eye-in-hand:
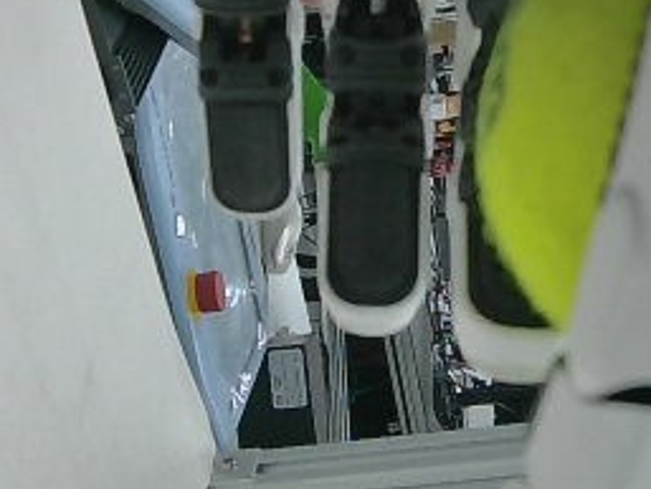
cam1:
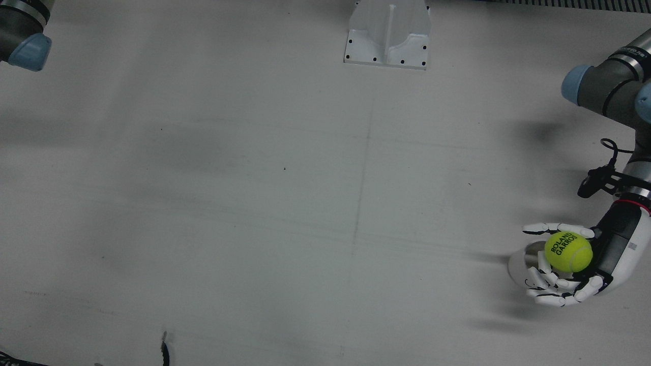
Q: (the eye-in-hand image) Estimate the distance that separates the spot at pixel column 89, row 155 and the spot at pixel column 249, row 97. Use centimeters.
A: about 33.8 cm
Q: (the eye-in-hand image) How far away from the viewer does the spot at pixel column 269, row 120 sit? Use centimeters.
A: about 19.0 cm
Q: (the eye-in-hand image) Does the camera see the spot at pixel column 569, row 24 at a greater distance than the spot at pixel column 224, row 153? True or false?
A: false
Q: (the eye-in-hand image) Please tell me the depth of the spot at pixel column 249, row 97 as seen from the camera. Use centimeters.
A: about 18.7 cm
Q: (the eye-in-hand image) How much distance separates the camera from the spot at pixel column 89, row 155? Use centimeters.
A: about 51.2 cm
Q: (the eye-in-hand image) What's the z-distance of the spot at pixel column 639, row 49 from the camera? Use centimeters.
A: about 8.8 cm
